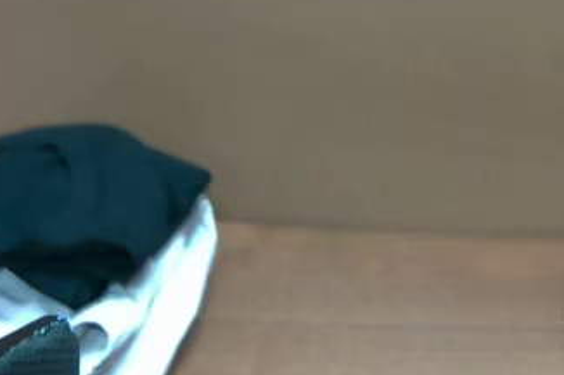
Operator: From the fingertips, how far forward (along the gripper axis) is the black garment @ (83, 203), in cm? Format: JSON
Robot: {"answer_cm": 31.1}
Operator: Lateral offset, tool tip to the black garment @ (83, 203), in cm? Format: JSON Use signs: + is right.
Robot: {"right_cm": -21.1}
